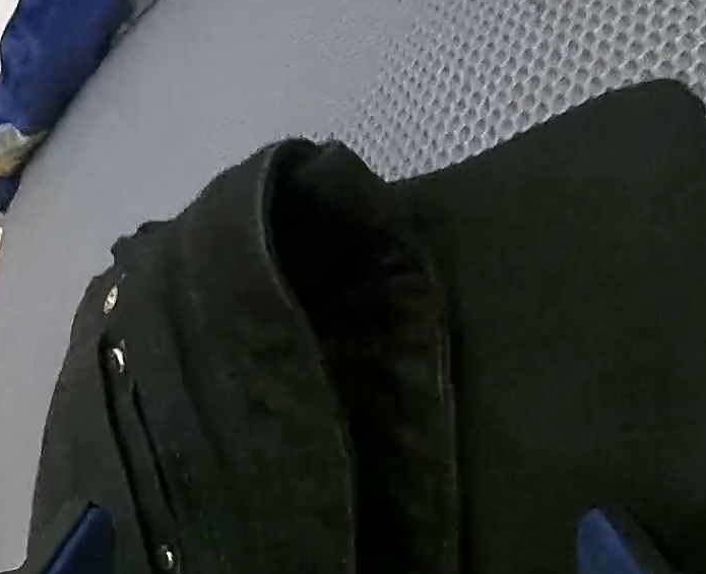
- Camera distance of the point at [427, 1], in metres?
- 0.222 metres
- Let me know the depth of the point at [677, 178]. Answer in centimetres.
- 12.7 centimetres
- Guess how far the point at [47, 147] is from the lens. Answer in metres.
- 0.650 metres
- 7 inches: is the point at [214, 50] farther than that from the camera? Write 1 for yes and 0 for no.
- 1
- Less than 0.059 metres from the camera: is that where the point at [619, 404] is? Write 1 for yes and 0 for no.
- 0
